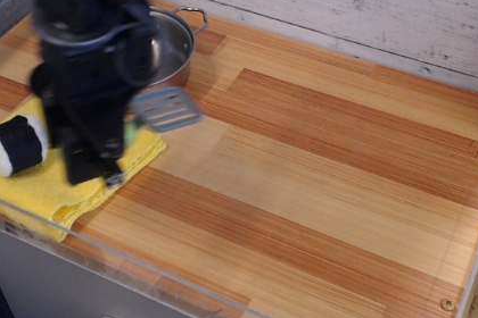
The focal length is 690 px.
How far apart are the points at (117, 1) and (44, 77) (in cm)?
8.8
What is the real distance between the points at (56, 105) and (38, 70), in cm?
2.2
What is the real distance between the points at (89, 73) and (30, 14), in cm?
3.9
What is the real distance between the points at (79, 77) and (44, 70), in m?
0.049
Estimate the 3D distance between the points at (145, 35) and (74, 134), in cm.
6.3
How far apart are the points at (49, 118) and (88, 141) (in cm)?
5.2
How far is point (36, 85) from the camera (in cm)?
37.4
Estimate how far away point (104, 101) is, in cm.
34.5
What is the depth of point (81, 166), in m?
0.360
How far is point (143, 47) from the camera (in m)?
0.337
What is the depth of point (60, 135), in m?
0.403
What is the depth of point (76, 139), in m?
0.346
